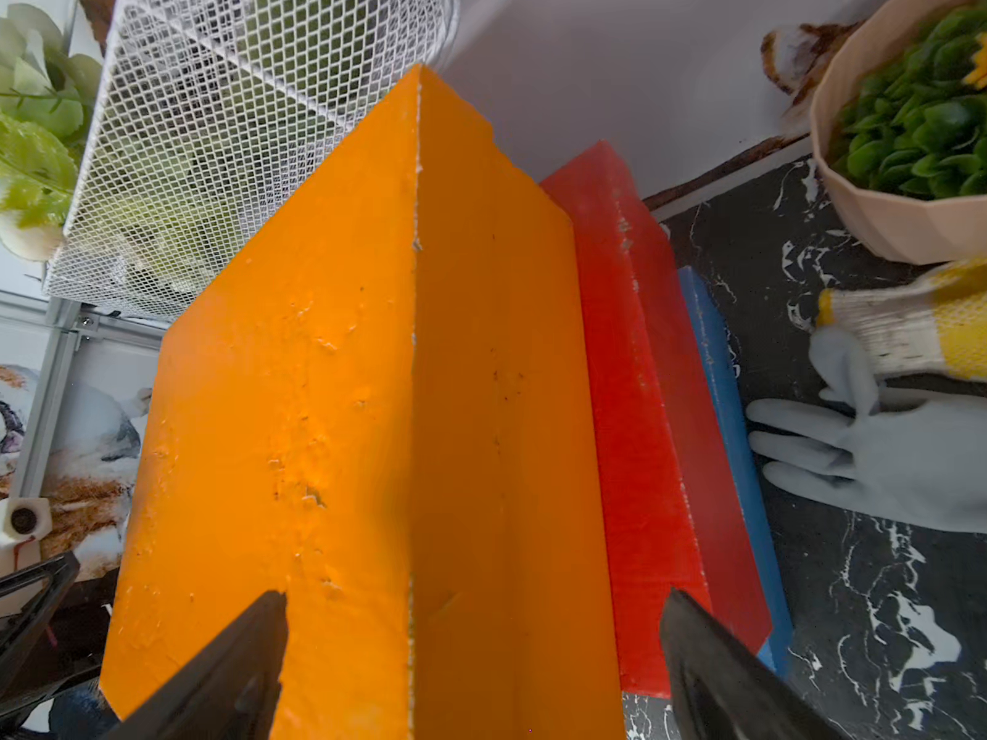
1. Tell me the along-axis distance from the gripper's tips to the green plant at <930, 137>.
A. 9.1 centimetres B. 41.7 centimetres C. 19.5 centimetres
C.
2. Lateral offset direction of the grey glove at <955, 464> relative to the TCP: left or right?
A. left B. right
B.
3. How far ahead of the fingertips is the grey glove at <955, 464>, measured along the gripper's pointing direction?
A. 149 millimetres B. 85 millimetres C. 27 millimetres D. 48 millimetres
A.
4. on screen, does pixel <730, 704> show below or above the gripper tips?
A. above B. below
B.
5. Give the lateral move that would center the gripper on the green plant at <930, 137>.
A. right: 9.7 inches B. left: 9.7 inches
A.
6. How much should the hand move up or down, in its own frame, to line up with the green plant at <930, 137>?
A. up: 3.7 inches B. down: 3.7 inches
A.
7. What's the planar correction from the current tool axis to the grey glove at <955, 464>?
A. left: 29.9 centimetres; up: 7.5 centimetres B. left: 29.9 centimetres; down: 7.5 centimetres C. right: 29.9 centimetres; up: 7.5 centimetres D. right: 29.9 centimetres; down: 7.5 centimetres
D.
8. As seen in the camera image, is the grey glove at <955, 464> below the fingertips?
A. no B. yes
A.
